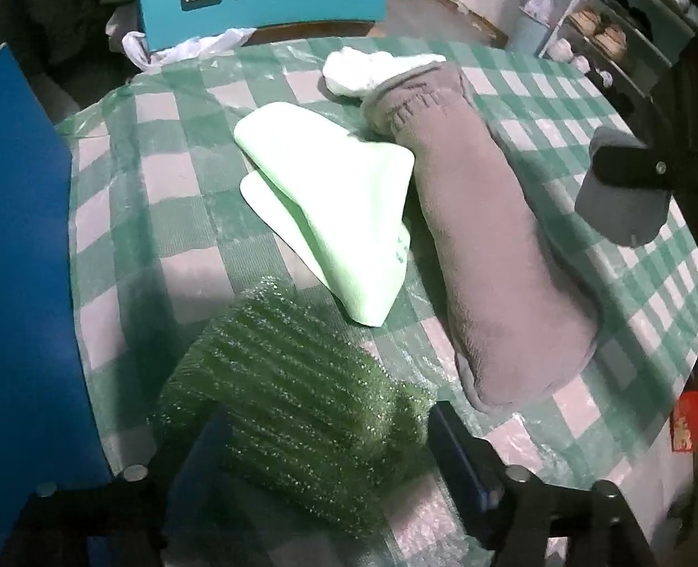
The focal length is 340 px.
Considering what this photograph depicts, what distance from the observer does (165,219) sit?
0.492 ft

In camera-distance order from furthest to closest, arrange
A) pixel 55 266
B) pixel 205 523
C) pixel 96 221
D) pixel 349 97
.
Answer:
pixel 349 97
pixel 96 221
pixel 55 266
pixel 205 523

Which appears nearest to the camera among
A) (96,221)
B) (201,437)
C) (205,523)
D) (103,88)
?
(201,437)

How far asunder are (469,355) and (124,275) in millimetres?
176

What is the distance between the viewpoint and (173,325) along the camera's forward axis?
0.439ft

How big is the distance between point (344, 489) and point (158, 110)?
9.52 inches

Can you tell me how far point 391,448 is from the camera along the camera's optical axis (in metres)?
0.130

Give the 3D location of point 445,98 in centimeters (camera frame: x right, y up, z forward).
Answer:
(5.7, 10.8, 17.1)

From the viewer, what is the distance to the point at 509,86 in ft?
0.946

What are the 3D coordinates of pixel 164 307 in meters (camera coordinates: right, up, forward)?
(-0.082, -0.010, 0.136)

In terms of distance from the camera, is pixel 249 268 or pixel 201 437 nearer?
pixel 201 437

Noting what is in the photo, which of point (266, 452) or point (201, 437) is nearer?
point (201, 437)

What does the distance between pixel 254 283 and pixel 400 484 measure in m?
0.115

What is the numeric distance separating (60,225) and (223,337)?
5.08 inches

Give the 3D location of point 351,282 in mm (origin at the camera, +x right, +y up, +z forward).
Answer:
(1, 0, 145)

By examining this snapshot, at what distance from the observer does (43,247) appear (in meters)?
0.114

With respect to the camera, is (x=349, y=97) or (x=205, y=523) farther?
(x=349, y=97)

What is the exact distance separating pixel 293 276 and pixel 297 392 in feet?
0.199

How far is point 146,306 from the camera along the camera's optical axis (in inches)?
5.30

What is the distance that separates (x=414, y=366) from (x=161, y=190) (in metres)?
0.161

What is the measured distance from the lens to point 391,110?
0.175 meters

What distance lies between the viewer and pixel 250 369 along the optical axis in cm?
12.0

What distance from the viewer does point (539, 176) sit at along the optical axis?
25.2 centimetres
